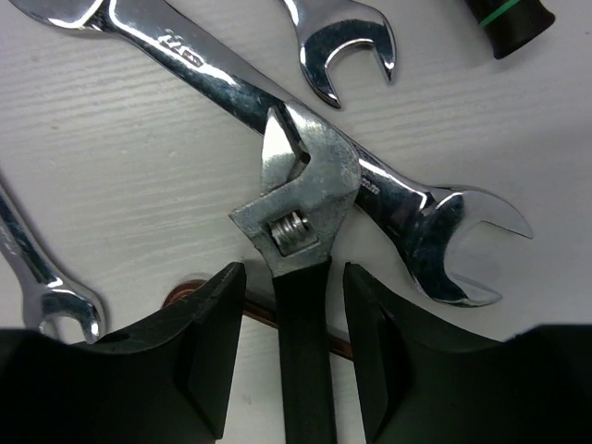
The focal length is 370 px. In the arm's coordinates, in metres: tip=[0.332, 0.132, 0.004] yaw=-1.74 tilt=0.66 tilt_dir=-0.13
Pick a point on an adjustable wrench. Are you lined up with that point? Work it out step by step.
Adjustable wrench: pixel (301, 195)
Spot straight below the gripper: (292, 271)
Error right in the image ≈ 0.003 m
Error up in the image ≈ 0.033 m
Image right, in the arm's axes = (cos(yaw), sin(yaw)) = (cos(-1.74), sin(-1.74)) = (-0.168, -0.986)
Image up, in the arm's axes = (-sin(yaw), cos(yaw)) = (0.986, -0.168)
Move = error right * image right + error up * image up = 0.003 * (-0.168, -0.986) + 0.033 * (0.986, -0.168) = (0.032, -0.009) m
Goal = tip + move = (0.332, 0.132) + (0.032, -0.009) = (0.364, 0.123) m
Distance to move = sqrt(0.032^2 + (-0.009)^2) = 0.033 m
Lined up (within 0.02 m)? 0.033 >= 0.02, so no
